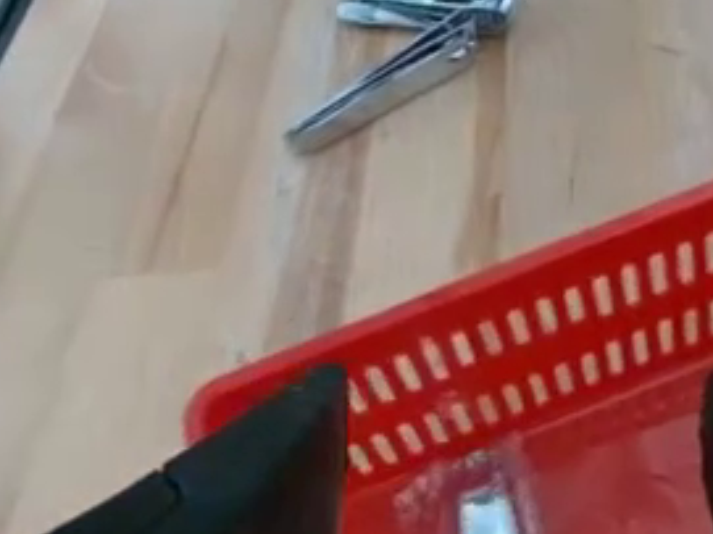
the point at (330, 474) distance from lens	9.3 cm
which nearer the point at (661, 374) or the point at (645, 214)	the point at (645, 214)
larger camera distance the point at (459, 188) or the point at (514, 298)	the point at (459, 188)
